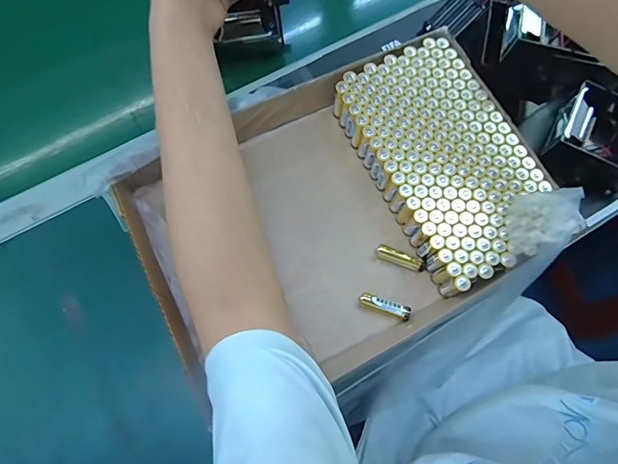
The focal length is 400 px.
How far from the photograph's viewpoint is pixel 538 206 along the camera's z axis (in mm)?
381

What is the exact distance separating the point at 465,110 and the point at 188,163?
0.907 feet

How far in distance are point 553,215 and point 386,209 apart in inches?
6.08

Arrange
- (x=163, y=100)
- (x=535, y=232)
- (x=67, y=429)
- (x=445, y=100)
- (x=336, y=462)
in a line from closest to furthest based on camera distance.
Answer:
(x=336, y=462) → (x=163, y=100) → (x=535, y=232) → (x=445, y=100) → (x=67, y=429)

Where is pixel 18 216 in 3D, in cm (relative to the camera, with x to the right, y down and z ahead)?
(-29.8, -1.6, 41.6)

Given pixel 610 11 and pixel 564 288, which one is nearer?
pixel 610 11

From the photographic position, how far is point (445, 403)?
0.42 metres

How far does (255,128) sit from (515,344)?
368 millimetres

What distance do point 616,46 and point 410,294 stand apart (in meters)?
0.25

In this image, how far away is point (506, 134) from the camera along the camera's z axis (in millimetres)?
403

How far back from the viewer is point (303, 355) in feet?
1.00

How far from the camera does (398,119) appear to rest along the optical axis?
405 millimetres

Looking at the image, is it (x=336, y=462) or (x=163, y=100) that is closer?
(x=336, y=462)

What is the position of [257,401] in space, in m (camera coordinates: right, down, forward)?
(-0.032, 0.107, 0.256)

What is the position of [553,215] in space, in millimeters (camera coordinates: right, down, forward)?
(227, -15, 376)

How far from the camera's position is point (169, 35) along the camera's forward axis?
329 millimetres

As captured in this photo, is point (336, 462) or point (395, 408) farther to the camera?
point (395, 408)

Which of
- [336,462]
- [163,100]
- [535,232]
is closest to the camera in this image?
[336,462]

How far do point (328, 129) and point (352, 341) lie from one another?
0.23 metres

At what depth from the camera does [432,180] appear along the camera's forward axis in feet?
1.27

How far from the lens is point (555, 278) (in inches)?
41.21

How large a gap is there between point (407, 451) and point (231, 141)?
0.35 metres

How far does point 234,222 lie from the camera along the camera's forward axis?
1.117ft
